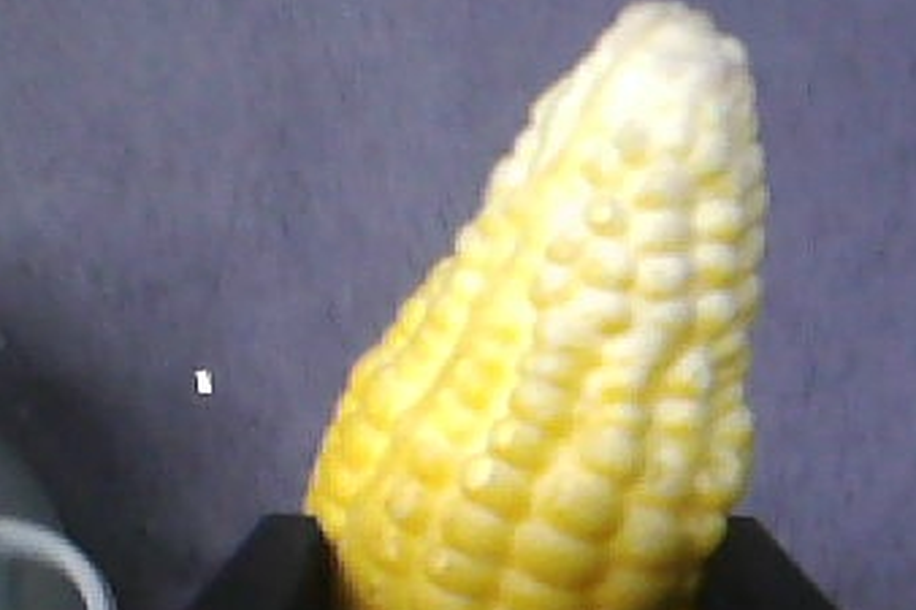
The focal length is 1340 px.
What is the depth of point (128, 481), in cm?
46.2
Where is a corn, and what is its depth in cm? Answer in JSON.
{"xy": [535, 456], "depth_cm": 10.3}
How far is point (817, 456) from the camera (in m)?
0.468
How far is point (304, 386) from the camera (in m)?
0.484
